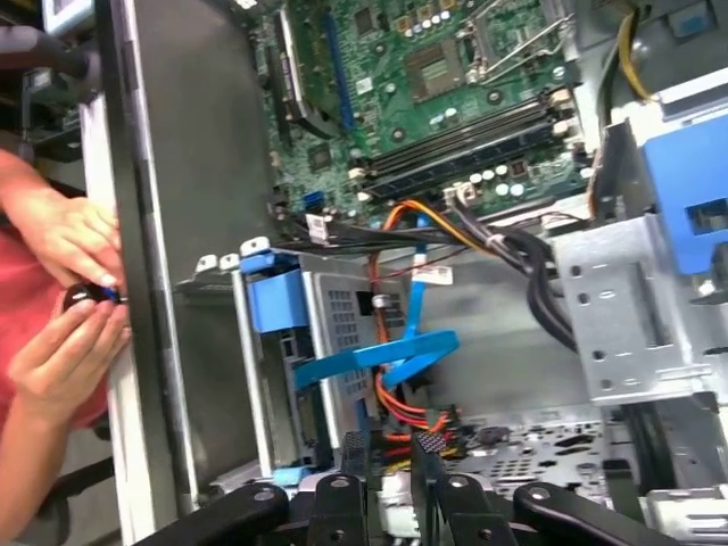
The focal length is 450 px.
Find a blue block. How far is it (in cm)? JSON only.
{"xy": [276, 296], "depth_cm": 22.6}
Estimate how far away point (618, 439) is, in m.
0.240
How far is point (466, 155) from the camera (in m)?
0.305
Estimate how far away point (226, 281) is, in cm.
27.6
